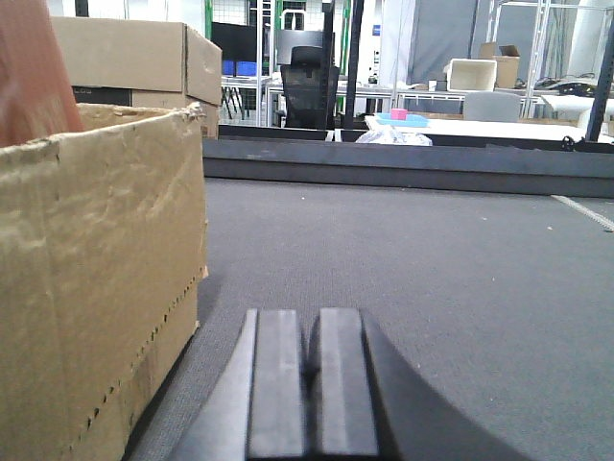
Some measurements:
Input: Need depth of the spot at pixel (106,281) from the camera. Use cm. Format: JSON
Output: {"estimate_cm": 23.2}
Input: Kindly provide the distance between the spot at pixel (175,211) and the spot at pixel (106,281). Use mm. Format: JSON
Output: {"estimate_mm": 109}
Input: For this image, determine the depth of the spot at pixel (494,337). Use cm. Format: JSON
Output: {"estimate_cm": 44.7}
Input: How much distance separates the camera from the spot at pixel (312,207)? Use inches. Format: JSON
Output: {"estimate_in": 32.4}
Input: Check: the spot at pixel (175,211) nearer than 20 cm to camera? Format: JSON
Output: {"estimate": false}
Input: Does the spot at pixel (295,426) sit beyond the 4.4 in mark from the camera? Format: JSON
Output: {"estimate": false}
